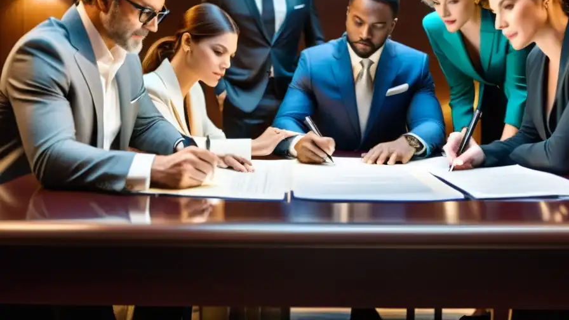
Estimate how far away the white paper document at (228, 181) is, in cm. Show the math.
Endpoints: (149, 190), (290, 189)
Actual size ~ 31.1 cm
Size in pixels = sqrt((290 - 149)**2 + (190 - 189)**2) = 141 px
Focal length ~ 650 px
Distance = focal length * actual size / size in pixels = 650 * 31.1 / 141 = 143.4 cm
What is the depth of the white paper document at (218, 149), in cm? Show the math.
Endpoints: (196, 143), (251, 147)
Actual size ~ 17.6 cm
Size in pixels = sqrt((251 - 196)**2 + (147 - 143)**2) = 55 px
Distance = focal length * actual size / size in pixels = 650 * 17.6 / 55 = 208.0 cm
